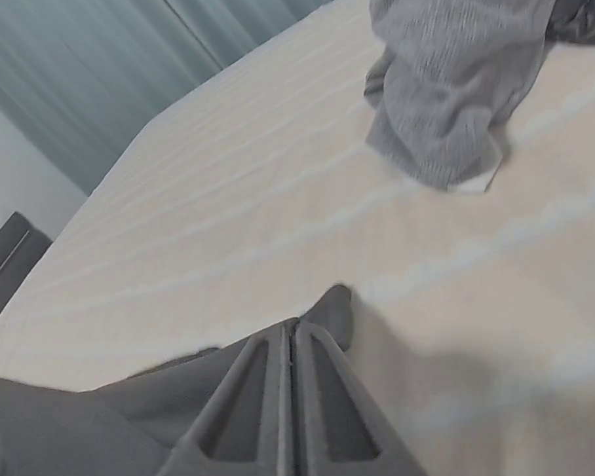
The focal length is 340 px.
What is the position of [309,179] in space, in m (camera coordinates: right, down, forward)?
(0.012, -0.055, 0.324)

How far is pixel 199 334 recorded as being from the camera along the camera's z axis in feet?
0.91

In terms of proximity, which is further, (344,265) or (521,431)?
(344,265)

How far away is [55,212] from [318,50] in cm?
234.0

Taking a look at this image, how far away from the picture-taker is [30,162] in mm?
1936

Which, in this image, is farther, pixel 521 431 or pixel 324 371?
pixel 521 431

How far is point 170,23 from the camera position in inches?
50.38

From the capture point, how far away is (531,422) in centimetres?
12.1

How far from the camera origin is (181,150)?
2.249 feet

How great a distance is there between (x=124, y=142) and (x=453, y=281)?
7.188 ft

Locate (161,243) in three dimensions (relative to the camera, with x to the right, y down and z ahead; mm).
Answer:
(-177, 12, 431)

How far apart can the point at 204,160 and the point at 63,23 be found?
1.62m

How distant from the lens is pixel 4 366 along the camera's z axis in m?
0.50

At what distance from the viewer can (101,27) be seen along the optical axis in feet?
4.32

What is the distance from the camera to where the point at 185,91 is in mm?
1568

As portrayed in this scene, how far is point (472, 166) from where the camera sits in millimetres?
196

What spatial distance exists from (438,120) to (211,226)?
0.27 meters

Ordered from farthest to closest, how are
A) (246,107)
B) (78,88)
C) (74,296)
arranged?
(78,88) → (246,107) → (74,296)

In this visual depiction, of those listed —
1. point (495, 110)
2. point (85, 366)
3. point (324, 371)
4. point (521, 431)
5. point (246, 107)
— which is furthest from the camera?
point (246, 107)

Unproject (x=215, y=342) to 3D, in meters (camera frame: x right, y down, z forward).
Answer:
(-0.062, 0.082, 0.260)

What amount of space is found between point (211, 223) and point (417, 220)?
0.796 feet

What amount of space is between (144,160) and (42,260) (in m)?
0.43

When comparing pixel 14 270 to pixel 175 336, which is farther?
pixel 14 270
